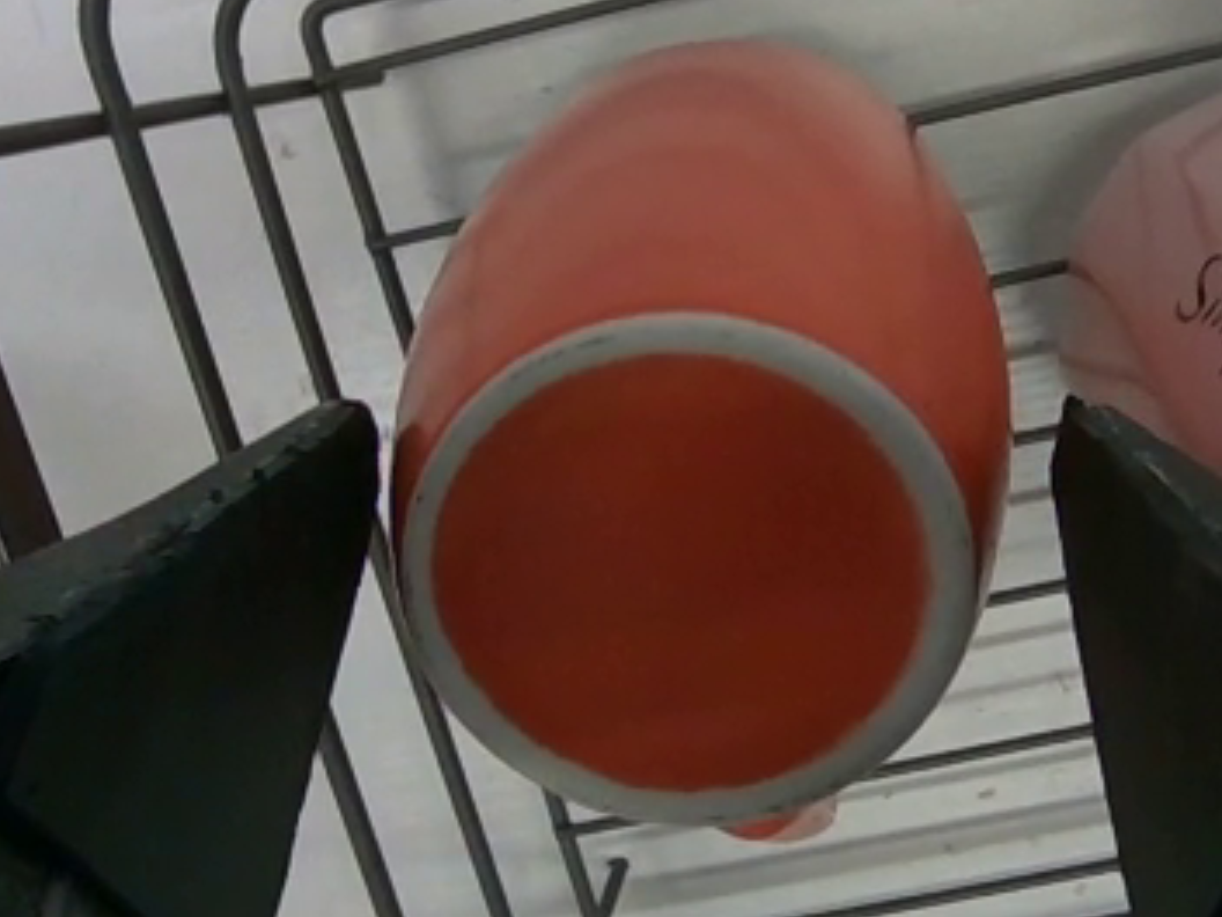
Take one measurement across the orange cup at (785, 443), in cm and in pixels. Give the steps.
True span ≈ 6.4 cm
Edges: (402, 384), (1003, 477)
Apparent span = √((1003 − 402)² + (477 − 384)²) = 608 px
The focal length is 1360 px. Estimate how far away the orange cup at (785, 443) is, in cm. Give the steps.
Distance from the camera = focal length × true span / apparent span = 1360 × 6.4 / 608 = 14.3 cm
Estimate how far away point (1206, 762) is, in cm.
9.7
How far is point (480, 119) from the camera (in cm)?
25.3
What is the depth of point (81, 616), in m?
0.091
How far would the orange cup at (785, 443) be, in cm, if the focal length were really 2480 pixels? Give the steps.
Distance from the camera = focal length × true span / apparent span = 2480 × 6.4 / 608 = 26.1 cm
